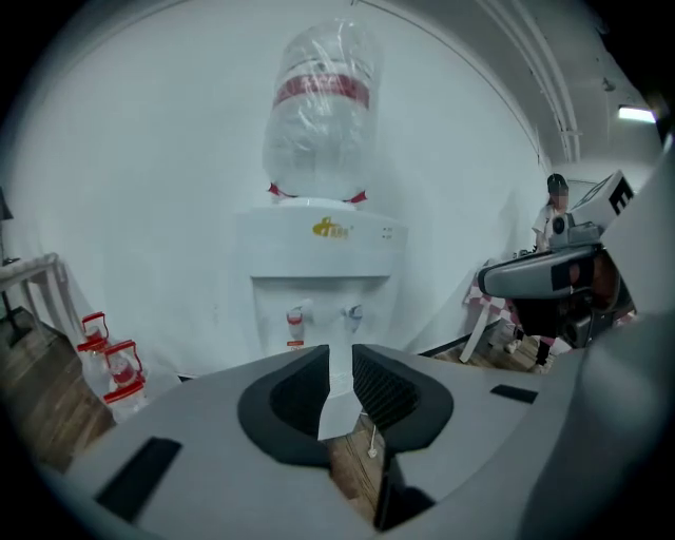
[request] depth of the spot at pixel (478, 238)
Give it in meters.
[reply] 0.728 meters
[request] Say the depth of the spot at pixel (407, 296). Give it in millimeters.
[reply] 708 millimeters
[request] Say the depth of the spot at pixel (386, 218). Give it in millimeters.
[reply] 246 millimeters
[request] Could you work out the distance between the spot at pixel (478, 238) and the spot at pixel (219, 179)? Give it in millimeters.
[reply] 1200 millimeters
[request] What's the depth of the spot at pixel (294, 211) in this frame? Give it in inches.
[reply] 7.7 inches
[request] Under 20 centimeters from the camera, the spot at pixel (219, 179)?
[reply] no
